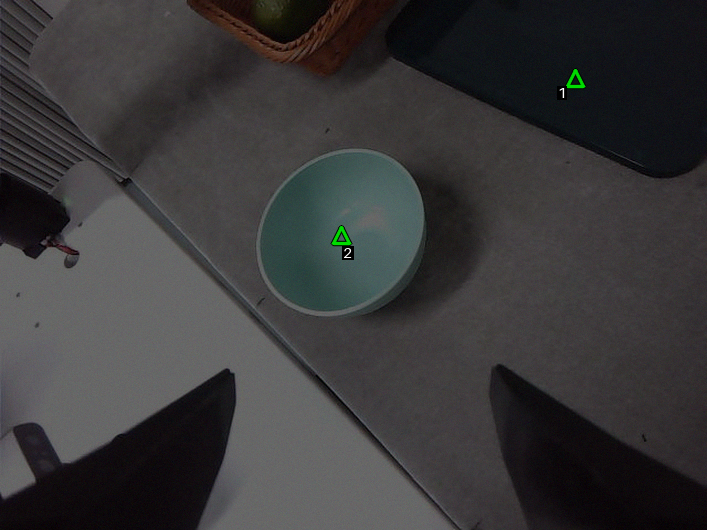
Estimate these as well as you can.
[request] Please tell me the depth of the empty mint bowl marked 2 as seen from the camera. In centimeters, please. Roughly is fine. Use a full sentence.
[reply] From the viewpoint of this photo, the empty mint bowl marked 2 is 38 cm away.
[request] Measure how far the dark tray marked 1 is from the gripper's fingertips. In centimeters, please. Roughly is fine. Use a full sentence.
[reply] The Euclidean distance from the gripper fingertips to the dark tray marked 1 is 33 cm.
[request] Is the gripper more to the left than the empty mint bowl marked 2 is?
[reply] Nope.
